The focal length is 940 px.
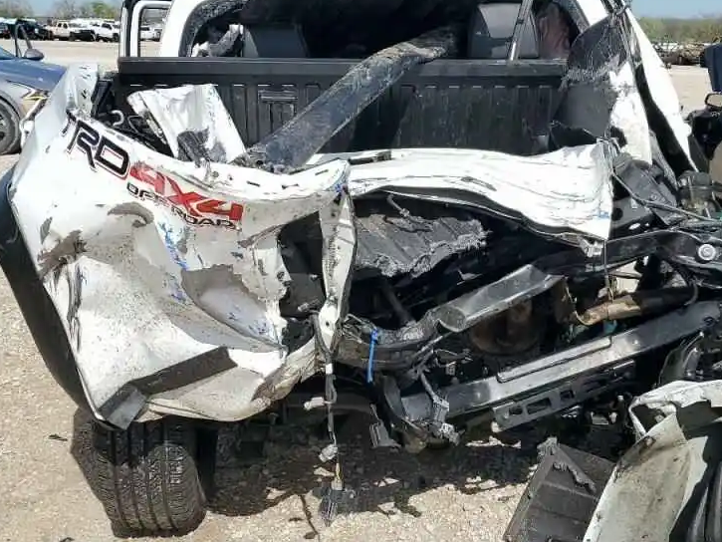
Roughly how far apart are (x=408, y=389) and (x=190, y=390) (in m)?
0.69

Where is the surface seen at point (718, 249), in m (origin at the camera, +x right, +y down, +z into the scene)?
(1.08, -0.07, 2.77)

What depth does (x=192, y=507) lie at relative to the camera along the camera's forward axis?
11.0 feet

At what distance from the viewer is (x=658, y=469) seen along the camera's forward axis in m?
2.63

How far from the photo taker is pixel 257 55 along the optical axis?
4.27m

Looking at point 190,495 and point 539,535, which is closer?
point 539,535

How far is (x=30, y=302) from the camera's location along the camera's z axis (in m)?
2.85

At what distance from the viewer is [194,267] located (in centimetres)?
257

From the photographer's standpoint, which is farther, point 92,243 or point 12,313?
point 12,313

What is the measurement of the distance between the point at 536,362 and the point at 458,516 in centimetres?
91

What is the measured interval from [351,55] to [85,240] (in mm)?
2256

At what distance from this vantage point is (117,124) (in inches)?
128

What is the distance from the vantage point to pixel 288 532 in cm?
350

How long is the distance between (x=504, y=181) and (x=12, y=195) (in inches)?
55.3

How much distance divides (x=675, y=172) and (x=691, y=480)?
1.47 m

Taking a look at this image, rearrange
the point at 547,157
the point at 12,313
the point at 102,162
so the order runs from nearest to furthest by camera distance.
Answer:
1. the point at 102,162
2. the point at 547,157
3. the point at 12,313

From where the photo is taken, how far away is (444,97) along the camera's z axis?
361cm

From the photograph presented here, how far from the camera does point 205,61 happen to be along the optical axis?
3.46m

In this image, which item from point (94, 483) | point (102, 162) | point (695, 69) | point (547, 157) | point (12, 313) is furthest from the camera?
point (695, 69)

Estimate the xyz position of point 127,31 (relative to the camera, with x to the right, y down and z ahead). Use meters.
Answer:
(-1.13, -1.17, 4.85)

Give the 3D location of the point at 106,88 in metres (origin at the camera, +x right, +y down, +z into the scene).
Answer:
(-0.88, -0.63, 3.41)

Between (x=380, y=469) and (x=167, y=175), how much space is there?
1875mm
